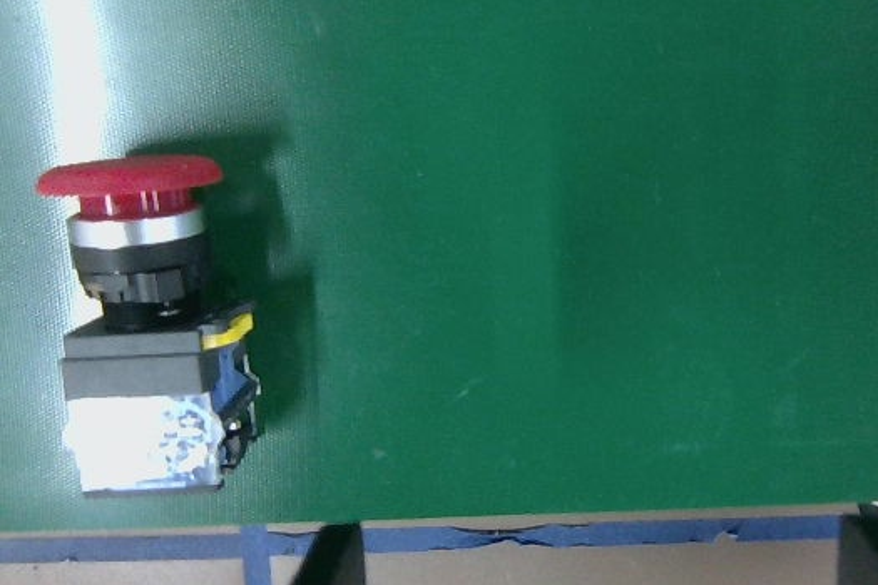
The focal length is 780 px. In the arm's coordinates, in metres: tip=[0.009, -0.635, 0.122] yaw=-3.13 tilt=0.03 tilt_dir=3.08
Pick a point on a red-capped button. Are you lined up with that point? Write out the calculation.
Red-capped button: at (136, 186)
Where the gripper would land: (576, 442)
Offset right in the image ~ -0.102 m
Offset up in the image ~ 0.073 m
Image right, in the arm's axes = (cos(yaw), sin(yaw)) = (cos(-3.13), sin(-3.13)) = (-1.000, -0.012)
Image up, in the arm's axes = (-sin(yaw), cos(yaw)) = (0.012, -1.000)
Move = offset right * image right + offset up * image up = -0.102 * (-1.000, -0.012) + 0.073 * (0.012, -1.000) = (0.103, -0.072) m
Goal = tip + move = (0.009, -0.635) + (0.103, -0.072) = (0.112, -0.707) m
Length of the move = sqrt(0.103**2 + (-0.072)**2) = 0.126 m
Lined up (within 0.02 m)? 0.126 >= 0.02, so no
